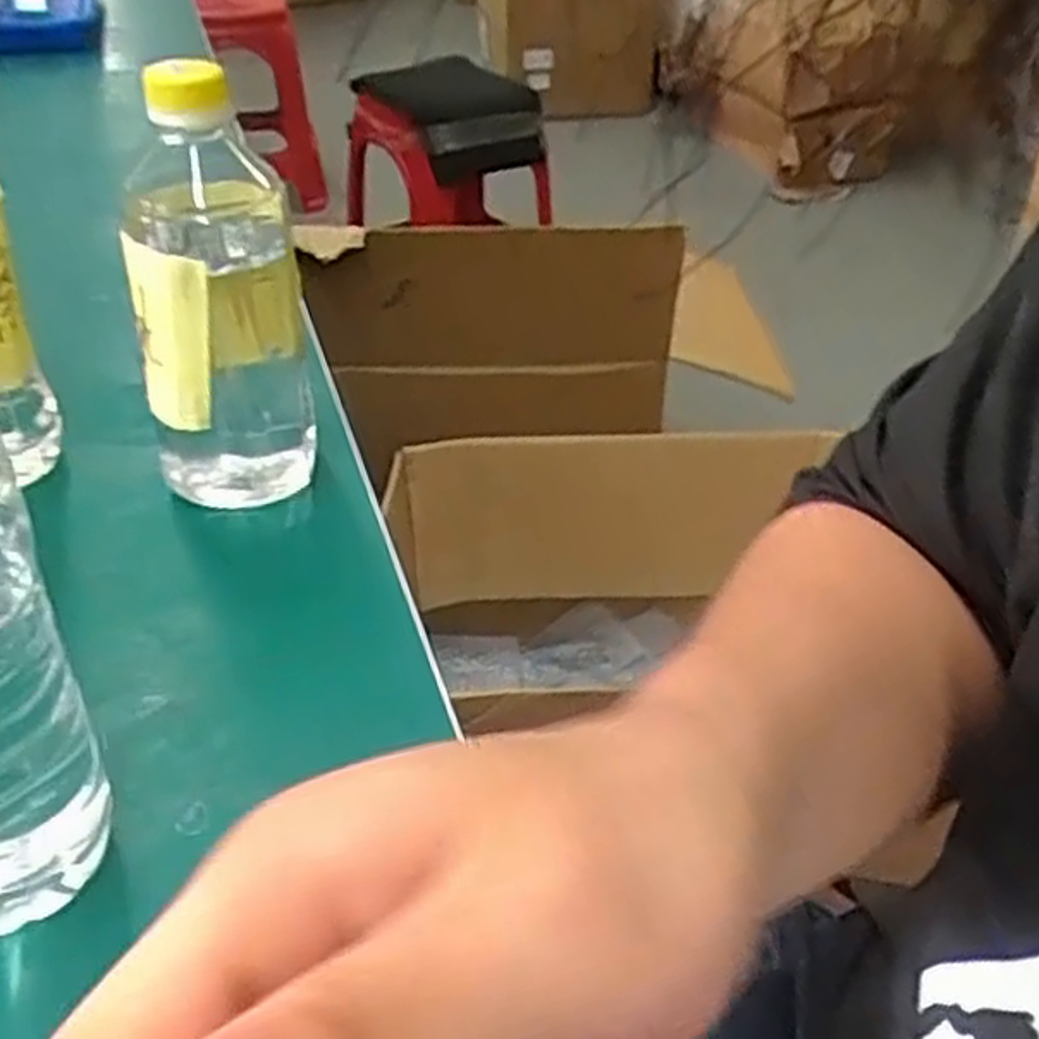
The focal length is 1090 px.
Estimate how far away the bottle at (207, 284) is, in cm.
45.9
